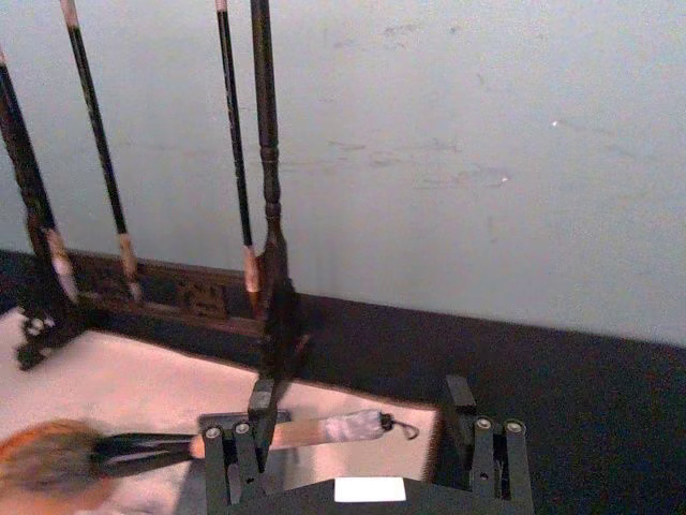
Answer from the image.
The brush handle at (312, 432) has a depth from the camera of 220 mm.
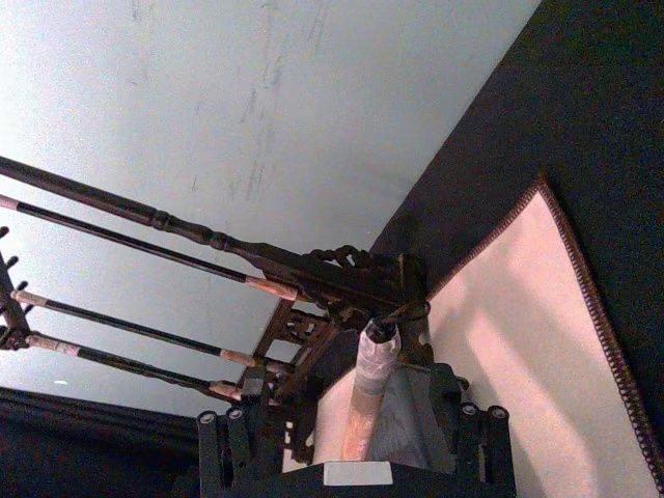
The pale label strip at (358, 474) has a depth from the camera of 99 mm.
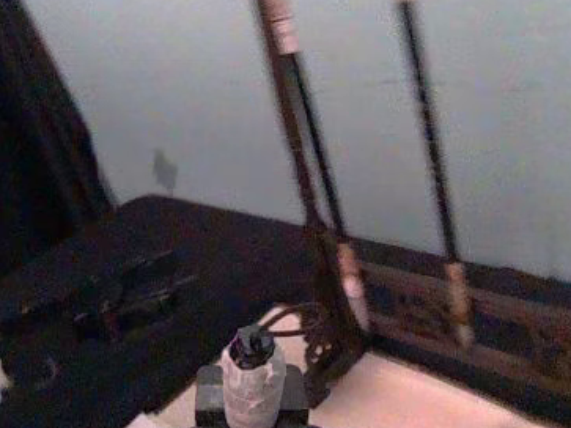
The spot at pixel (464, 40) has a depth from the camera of 491 mm.
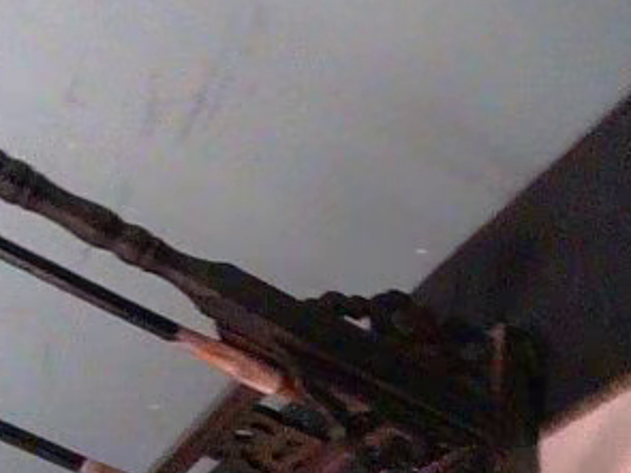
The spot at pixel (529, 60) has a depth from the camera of 378 mm.
